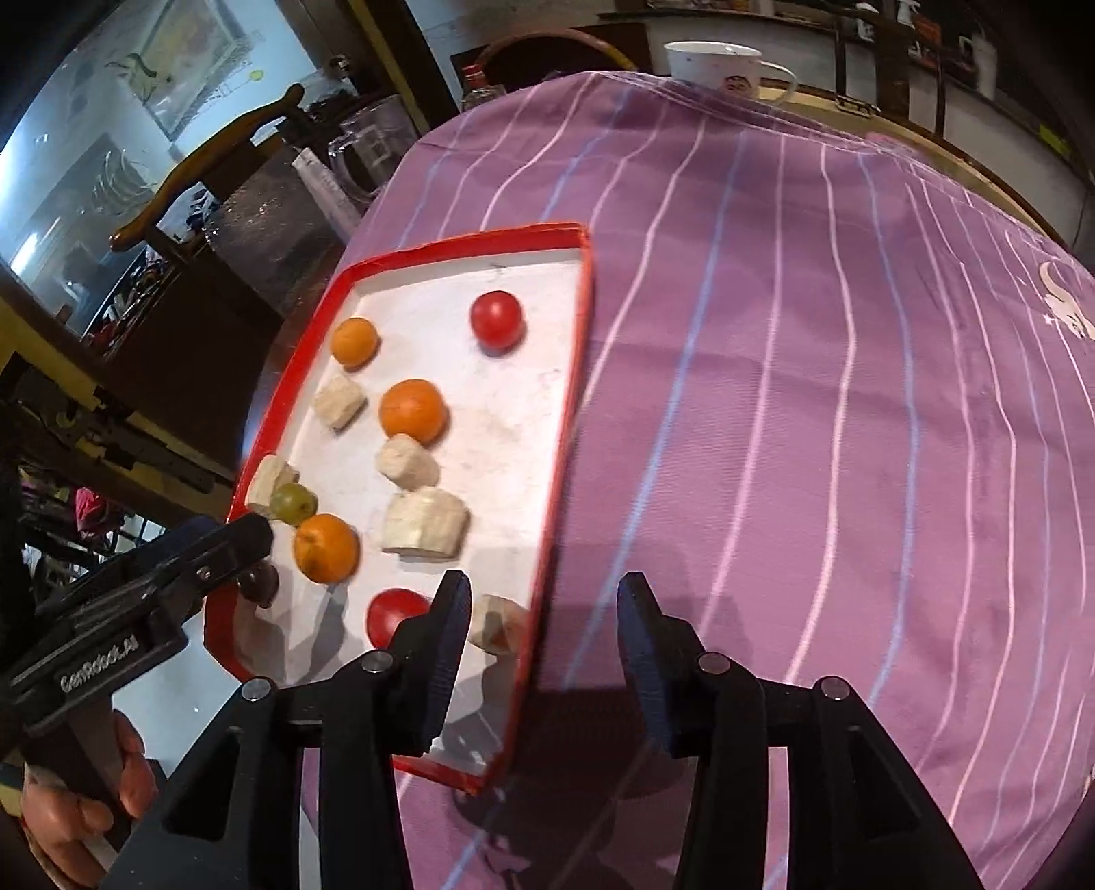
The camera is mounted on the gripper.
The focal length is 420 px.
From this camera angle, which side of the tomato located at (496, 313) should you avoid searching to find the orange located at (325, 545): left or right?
Right
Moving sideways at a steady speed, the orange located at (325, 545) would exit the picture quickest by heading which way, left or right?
Left
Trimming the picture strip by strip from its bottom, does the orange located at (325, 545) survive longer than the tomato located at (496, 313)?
No
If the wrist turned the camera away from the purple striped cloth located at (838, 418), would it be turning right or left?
Left
